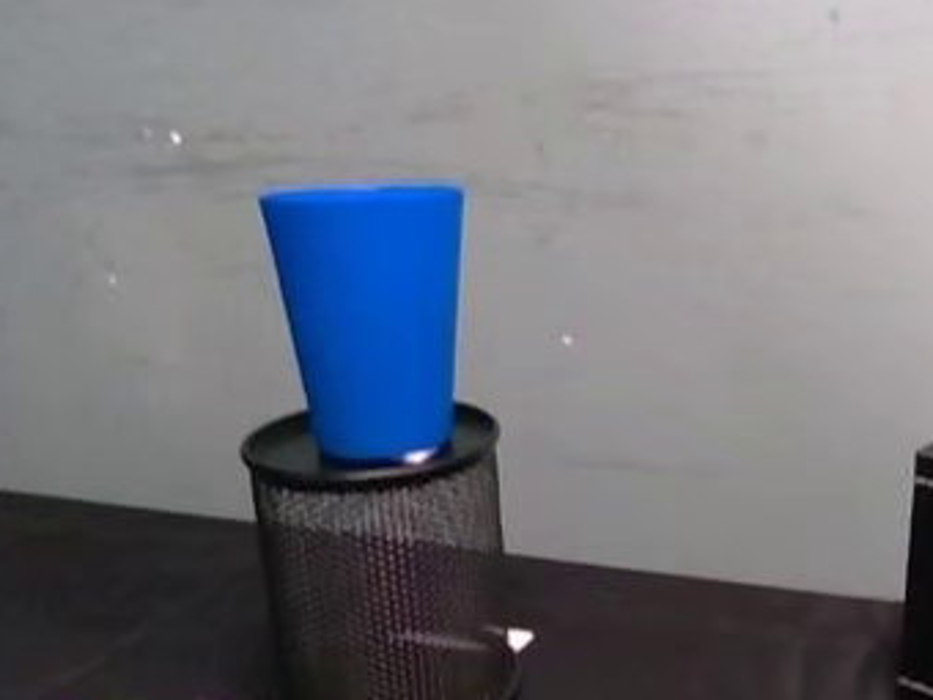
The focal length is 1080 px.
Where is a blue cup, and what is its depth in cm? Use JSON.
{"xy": [366, 256], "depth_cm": 31.9}
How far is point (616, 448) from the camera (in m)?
0.789
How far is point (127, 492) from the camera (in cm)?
97.2
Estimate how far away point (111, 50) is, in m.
0.837
